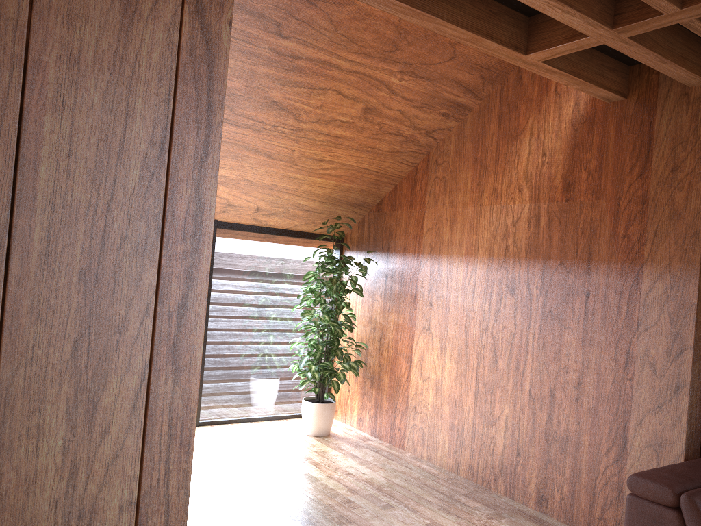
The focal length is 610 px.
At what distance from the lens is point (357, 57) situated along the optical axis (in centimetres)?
344

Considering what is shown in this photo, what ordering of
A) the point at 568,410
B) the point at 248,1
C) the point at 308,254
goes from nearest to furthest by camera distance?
the point at 248,1 < the point at 568,410 < the point at 308,254

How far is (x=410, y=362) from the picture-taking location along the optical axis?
4.43 meters

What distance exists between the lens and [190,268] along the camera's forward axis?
4.59ft

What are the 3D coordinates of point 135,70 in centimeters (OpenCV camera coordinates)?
(-49, -42, 131)

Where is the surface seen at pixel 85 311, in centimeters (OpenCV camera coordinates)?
(-58, 10, 127)

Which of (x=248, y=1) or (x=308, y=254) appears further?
(x=308, y=254)

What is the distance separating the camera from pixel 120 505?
1.33m

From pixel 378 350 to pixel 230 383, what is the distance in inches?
46.8

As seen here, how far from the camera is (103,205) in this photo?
128 cm

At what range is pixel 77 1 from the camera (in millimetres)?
1238

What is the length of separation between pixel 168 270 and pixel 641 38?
2163mm

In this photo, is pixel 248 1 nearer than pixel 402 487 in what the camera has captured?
Yes

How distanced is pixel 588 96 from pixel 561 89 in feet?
0.65

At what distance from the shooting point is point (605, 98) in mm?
3208

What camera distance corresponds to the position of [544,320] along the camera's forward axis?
350 centimetres

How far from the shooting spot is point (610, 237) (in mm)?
3208

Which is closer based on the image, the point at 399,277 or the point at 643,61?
the point at 643,61

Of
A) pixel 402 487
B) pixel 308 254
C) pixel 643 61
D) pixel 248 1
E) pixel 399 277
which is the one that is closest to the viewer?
pixel 643 61

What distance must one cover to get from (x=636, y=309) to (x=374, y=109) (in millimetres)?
1953

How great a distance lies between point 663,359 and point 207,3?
2601 millimetres

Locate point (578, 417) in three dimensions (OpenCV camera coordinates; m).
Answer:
(1.18, 0.81, 3.28)

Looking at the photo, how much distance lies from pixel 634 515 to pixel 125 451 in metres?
2.02
